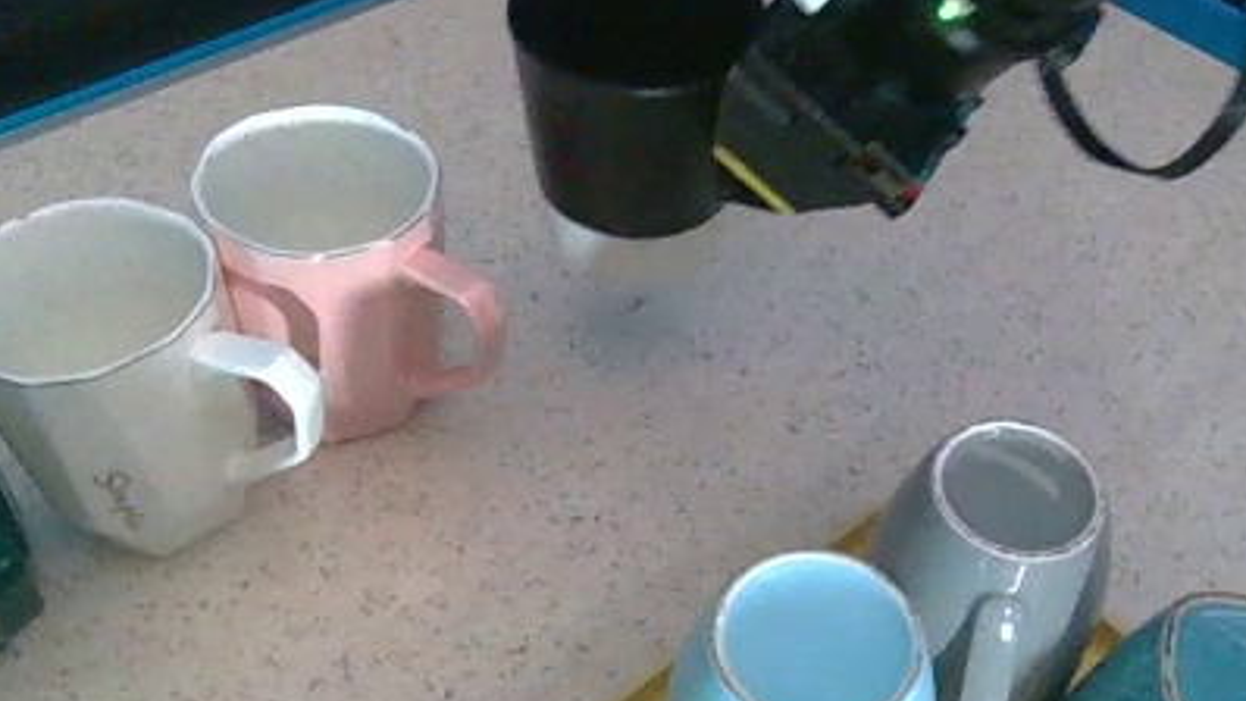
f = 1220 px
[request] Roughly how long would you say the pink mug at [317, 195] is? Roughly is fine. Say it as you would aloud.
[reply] five inches
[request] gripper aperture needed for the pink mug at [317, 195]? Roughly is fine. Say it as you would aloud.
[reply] three inches
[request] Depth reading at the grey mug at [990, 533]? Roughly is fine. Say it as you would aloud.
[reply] fourteen inches
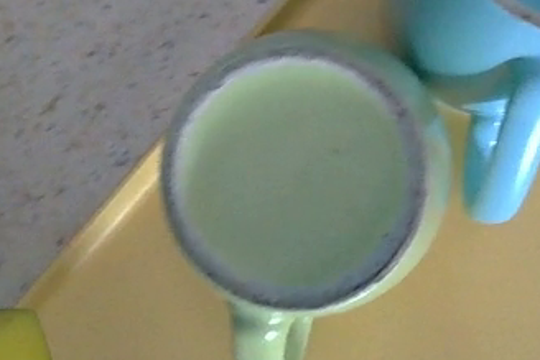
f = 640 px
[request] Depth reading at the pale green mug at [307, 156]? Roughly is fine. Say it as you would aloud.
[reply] five inches
